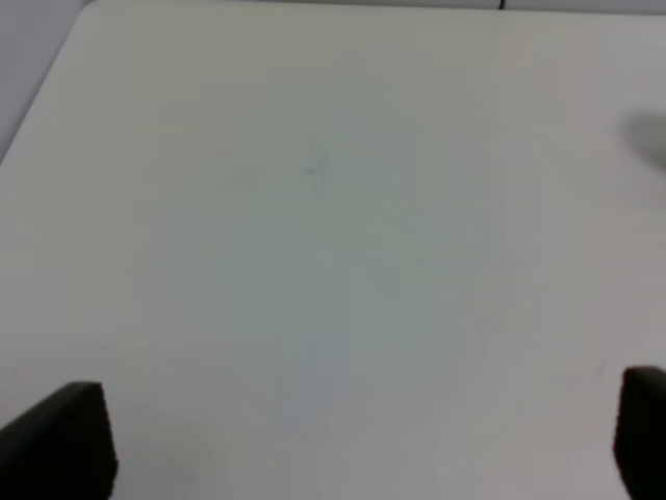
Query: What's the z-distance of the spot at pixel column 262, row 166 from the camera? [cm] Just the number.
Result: 47.4
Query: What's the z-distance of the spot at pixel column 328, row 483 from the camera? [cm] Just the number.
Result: 33.7
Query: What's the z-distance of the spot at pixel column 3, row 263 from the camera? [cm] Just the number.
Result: 42.0
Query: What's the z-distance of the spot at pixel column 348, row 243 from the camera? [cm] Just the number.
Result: 43.3
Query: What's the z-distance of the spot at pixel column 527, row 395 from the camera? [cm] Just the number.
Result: 37.0
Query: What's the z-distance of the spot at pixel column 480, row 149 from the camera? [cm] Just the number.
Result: 48.7
